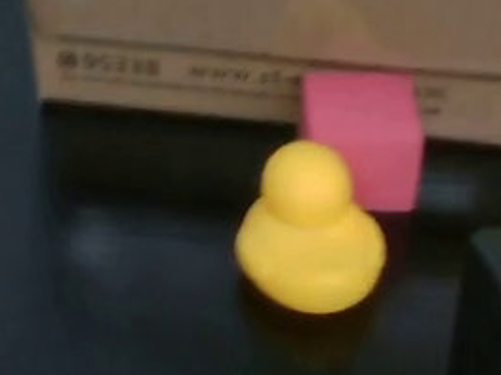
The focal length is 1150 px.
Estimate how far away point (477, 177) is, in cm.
41.7
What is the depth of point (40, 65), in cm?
44.5
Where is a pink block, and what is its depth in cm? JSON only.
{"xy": [360, 115], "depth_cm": 39.7}
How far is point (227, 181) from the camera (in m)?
0.42
